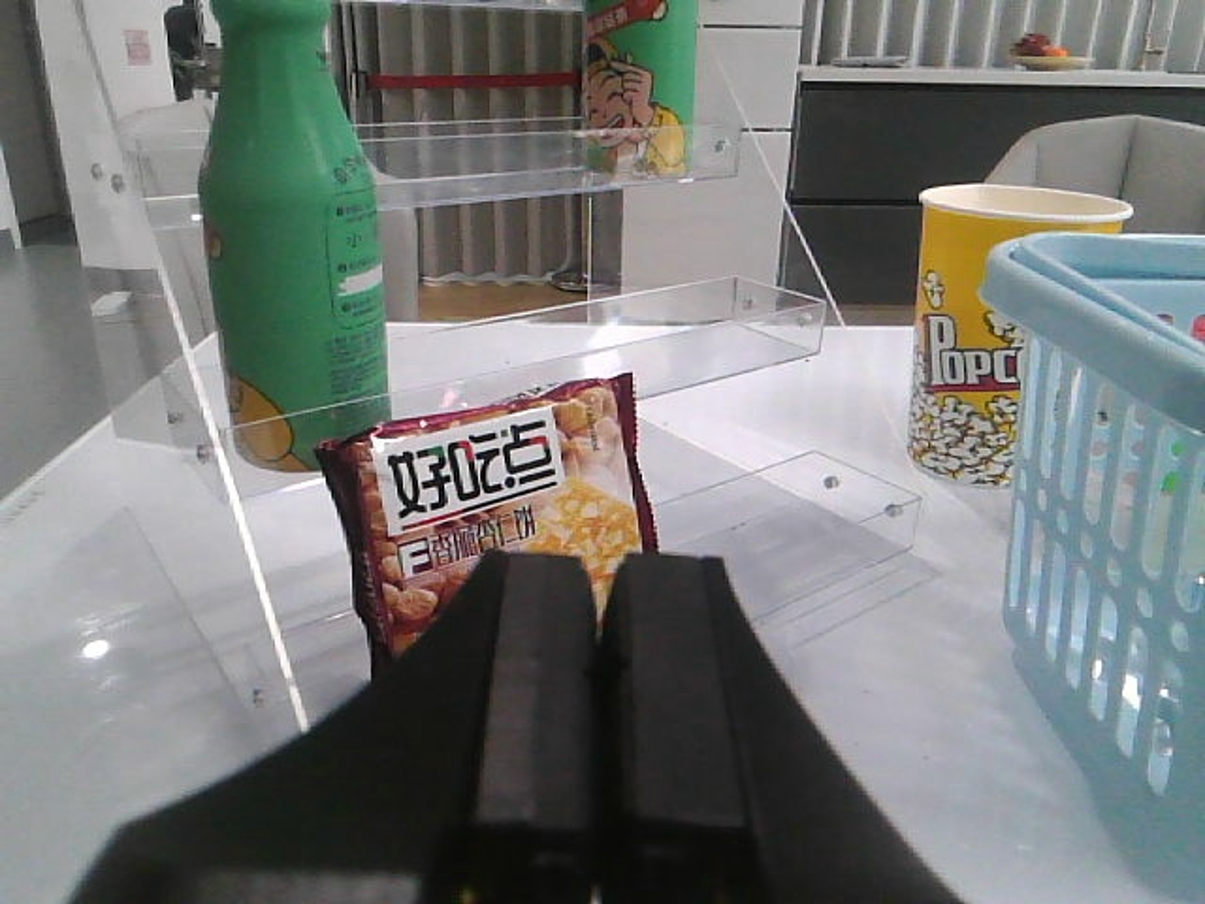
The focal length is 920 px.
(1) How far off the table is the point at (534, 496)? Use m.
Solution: Its height is 0.091 meters.
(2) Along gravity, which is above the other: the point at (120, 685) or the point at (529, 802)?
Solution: It's the point at (529, 802).
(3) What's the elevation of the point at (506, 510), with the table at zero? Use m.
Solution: It's 0.090 meters up.
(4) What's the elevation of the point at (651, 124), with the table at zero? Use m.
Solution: It's 0.222 meters up.
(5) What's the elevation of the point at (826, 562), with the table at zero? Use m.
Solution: It's 0.000 meters up.
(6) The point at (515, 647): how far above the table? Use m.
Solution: Its height is 0.209 meters.
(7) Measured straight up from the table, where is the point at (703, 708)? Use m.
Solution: It's 0.211 meters up.
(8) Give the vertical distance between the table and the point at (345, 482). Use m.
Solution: Its height is 0.112 meters.
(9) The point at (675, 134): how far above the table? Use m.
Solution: It's 0.217 meters up.
